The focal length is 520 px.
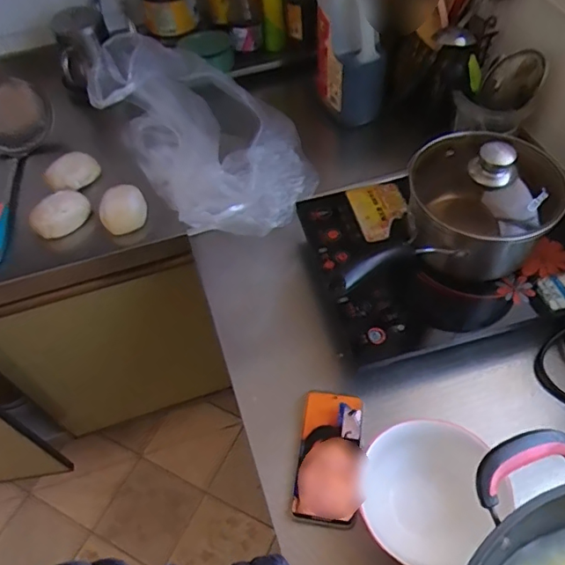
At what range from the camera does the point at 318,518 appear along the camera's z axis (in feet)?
1.934

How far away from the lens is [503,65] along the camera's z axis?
77.5 cm

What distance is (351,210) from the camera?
76.4 cm

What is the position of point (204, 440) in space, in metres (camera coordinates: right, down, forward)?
(-0.208, 0.421, 1.379)

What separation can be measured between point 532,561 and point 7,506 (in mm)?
1332

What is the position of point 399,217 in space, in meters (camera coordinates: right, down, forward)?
(0.171, -0.094, 0.753)

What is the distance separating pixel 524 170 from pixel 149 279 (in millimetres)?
663

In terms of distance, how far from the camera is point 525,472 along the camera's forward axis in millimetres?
533

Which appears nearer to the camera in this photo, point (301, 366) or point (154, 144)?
point (301, 366)

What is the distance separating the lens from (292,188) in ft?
2.440

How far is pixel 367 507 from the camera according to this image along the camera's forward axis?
0.562 meters

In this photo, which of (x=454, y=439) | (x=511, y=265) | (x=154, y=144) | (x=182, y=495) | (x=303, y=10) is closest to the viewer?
(x=454, y=439)

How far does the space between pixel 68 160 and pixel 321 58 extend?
474 millimetres

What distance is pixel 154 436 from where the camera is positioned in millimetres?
1353

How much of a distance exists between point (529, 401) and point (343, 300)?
265mm

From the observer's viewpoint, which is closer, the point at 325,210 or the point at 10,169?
the point at 325,210

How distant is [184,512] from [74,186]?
918 mm

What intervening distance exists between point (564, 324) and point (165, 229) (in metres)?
0.623

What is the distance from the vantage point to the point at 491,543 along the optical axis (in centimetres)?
40.7

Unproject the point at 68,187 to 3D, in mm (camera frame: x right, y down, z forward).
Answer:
(-356, -157, 860)

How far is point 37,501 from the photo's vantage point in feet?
4.391

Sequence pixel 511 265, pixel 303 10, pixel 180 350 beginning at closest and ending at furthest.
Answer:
pixel 511 265
pixel 303 10
pixel 180 350
